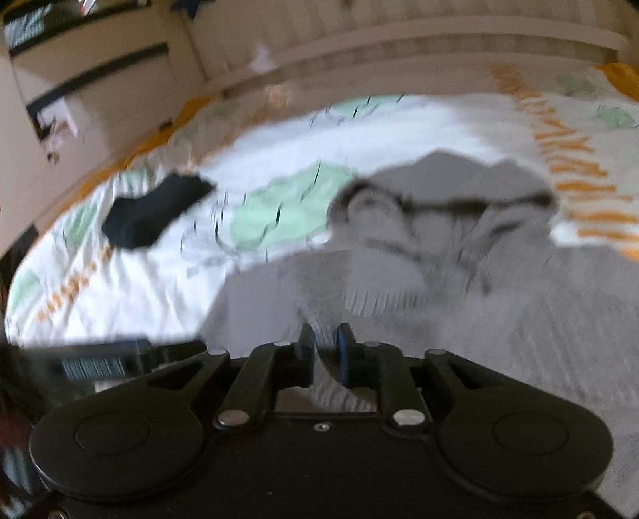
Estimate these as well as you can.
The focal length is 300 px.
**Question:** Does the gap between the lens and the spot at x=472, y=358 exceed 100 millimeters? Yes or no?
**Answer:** yes

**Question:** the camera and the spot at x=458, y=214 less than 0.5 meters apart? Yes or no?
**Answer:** yes

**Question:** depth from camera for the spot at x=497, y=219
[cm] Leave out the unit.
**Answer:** 23.2

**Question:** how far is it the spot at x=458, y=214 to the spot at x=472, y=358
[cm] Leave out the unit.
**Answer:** 15.3

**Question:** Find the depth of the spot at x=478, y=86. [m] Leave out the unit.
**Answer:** 0.601

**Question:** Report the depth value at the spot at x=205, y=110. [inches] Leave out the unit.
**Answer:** 42.3

